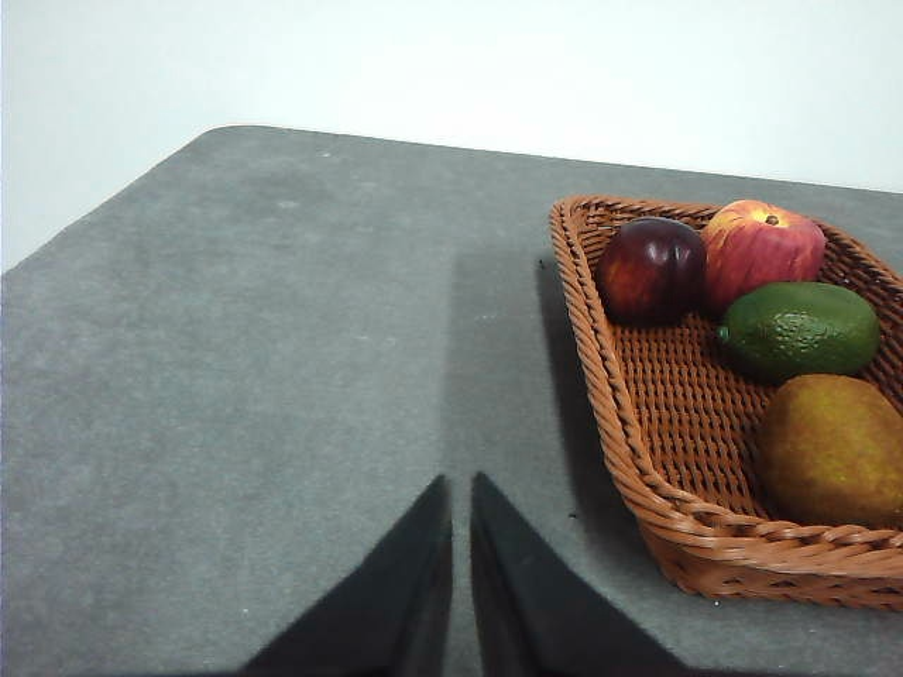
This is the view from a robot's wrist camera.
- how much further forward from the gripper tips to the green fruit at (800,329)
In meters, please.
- 0.200 meters.
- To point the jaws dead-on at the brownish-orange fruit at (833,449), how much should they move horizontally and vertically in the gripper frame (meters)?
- 0.138 meters to the right, 0.052 meters down.
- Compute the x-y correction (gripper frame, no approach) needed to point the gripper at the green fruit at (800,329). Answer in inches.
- 6.6 inches to the right, 1.5 inches down.
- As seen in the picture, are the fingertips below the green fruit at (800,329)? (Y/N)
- Y.
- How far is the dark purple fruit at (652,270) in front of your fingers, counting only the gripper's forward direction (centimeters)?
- 24.8 centimeters.
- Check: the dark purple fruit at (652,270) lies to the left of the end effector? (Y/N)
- N.
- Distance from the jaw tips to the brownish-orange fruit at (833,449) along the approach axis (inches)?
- 4.2 inches.
